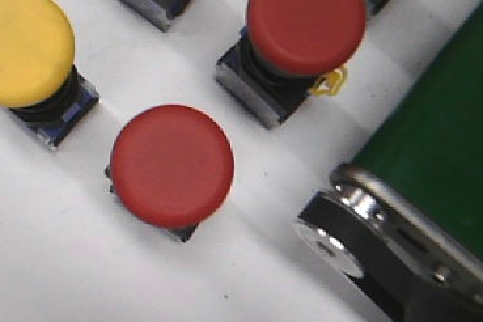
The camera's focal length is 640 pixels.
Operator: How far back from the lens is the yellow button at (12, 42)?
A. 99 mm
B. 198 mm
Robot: B
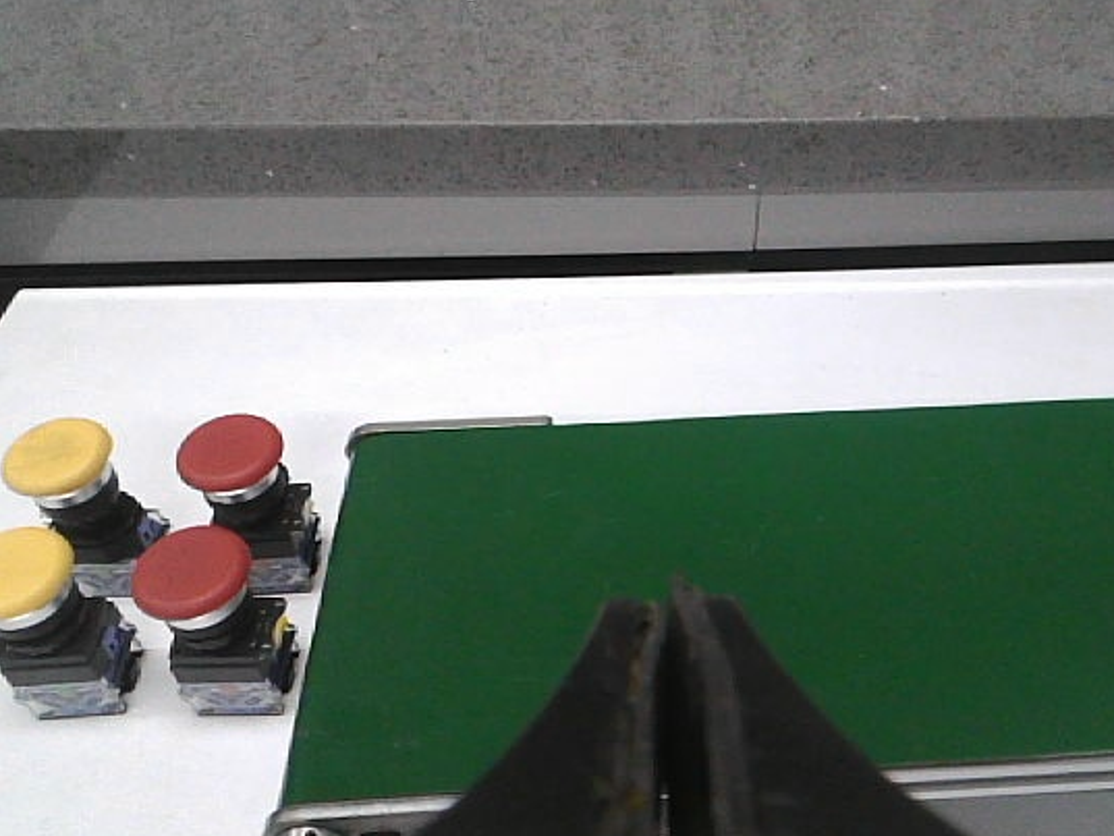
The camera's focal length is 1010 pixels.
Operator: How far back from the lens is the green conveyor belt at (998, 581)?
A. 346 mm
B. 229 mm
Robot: A
